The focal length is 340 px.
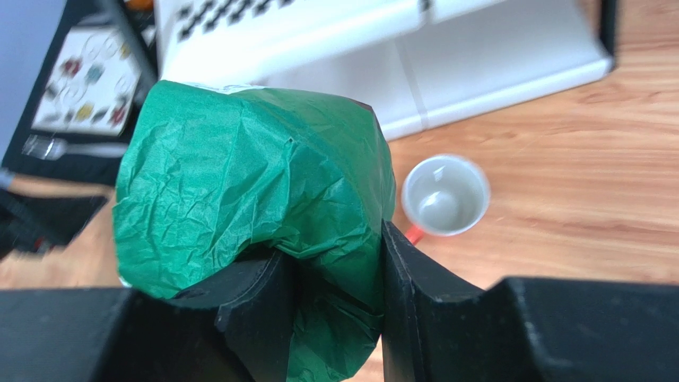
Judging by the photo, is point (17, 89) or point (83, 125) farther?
point (17, 89)

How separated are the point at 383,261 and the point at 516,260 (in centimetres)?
35.3

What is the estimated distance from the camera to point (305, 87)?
1.639 feet

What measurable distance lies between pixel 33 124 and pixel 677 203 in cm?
97.9

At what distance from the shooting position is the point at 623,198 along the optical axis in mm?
394

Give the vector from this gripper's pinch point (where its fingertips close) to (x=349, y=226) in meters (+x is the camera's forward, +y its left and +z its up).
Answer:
(-0.044, -0.005, 0.006)

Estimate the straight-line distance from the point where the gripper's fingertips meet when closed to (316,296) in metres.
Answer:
0.04

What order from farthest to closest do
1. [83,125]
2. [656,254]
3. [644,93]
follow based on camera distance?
[83,125]
[644,93]
[656,254]

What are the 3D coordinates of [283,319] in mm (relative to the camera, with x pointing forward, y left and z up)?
(107, 16, -41)

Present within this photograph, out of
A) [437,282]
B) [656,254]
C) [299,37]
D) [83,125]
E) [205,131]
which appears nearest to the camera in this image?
[437,282]

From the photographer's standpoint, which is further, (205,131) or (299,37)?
(299,37)

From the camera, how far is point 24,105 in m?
0.66

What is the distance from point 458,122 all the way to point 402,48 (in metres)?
0.13

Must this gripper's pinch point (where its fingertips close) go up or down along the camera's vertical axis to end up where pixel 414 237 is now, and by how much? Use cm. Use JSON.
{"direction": "down", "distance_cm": 3.3}

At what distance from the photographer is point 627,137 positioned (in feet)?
1.35

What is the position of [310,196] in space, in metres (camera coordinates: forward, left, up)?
(0.102, 0.007, -0.002)

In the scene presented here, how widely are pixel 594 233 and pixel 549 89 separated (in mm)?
184

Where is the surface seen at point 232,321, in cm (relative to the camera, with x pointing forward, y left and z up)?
(6.1, 1.8, -2.4)

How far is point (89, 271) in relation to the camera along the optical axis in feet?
1.73

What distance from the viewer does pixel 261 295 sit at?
80 millimetres

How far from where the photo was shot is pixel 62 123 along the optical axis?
1.978 ft

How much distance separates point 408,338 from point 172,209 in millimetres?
76

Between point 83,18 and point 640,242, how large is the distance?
0.98 meters

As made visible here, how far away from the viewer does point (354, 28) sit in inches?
10.57

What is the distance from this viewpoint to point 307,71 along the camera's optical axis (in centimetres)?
50.6

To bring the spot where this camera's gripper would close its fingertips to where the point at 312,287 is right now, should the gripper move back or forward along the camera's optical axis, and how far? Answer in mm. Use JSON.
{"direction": "back", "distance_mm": 33}
